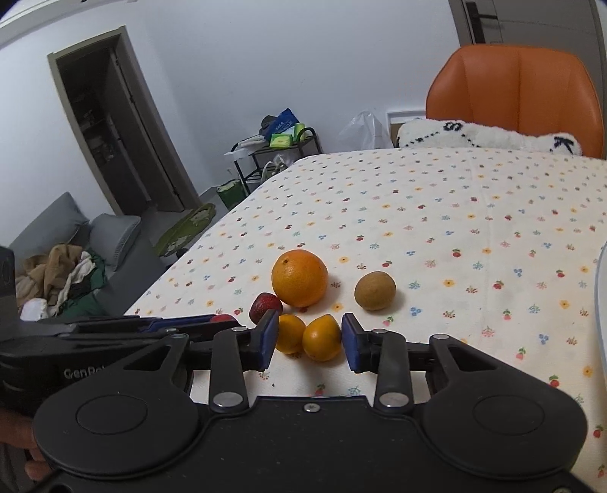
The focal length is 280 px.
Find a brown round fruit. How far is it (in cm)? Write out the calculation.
Pixel: (375, 291)
Edge pixels: (354, 291), (396, 291)
Apparent size = 396 − 354 = 42 px
True size ≈ 2.7 cm
Distance from the camera = focal length × true size ÷ apparent size = 280 × 2.7 ÷ 42 = 18.0 cm
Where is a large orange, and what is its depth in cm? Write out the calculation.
Pixel: (299, 278)
Edge pixels: (299, 249), (299, 308)
Apparent size = 308 − 249 = 59 px
True size ≈ 4.2 cm
Distance from the camera = focal length × true size ÷ apparent size = 280 × 4.2 ÷ 59 = 19.9 cm
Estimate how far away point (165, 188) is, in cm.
258.1
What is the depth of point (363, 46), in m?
1.253
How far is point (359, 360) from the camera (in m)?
0.097
